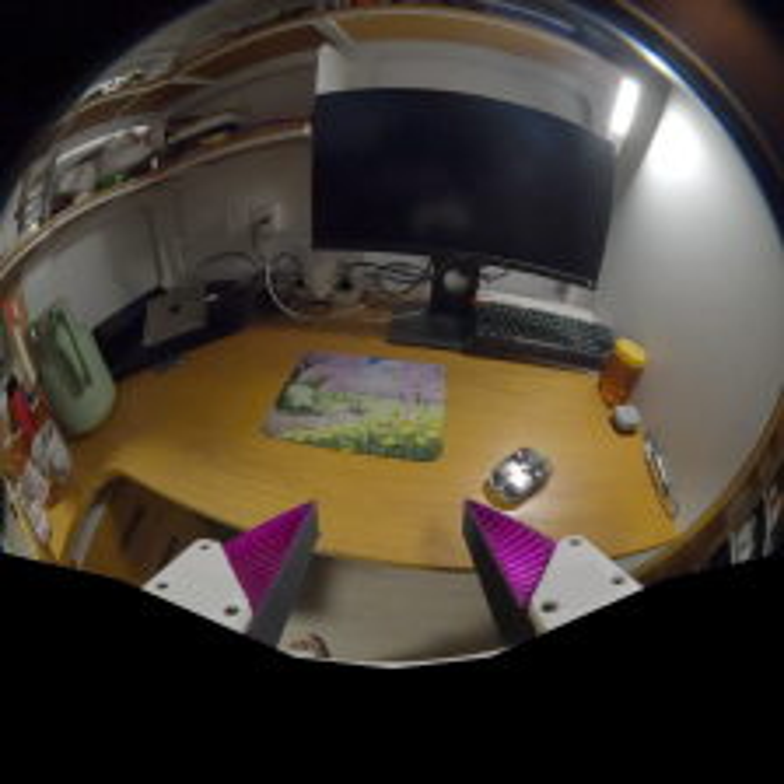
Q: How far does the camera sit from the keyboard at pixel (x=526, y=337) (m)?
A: 0.562 meters
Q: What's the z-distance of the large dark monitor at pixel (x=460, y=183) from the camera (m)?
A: 0.417 meters
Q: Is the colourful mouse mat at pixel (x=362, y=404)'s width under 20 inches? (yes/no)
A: yes
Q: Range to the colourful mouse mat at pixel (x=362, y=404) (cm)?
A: 47.6 centimeters
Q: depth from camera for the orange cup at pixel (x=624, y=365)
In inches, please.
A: 17.7 inches
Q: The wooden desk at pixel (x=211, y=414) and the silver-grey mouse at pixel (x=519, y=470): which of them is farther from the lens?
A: the wooden desk
